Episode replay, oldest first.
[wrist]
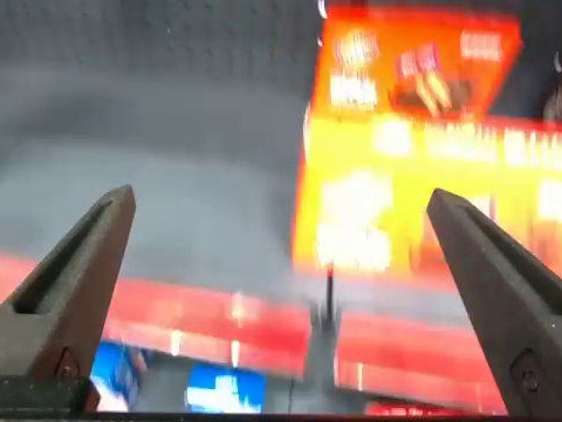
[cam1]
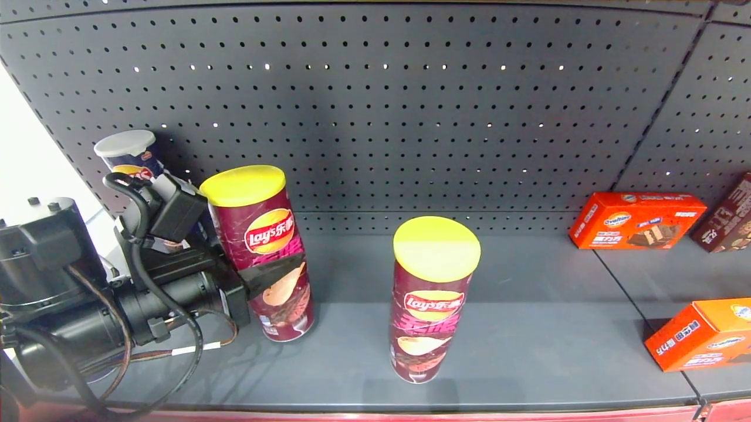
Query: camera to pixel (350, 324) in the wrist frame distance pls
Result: It's about 24.7 centimetres away.
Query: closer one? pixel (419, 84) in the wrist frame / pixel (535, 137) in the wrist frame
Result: Should be pixel (535, 137) in the wrist frame.
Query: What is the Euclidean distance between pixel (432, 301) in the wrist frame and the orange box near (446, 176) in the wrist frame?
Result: I'd say 8.9 centimetres.
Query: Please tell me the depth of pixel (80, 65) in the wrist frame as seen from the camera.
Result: 47.8 centimetres, roughly.
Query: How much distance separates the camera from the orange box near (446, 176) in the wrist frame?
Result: About 21.4 centimetres.
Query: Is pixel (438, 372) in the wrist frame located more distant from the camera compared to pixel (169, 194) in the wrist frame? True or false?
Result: False
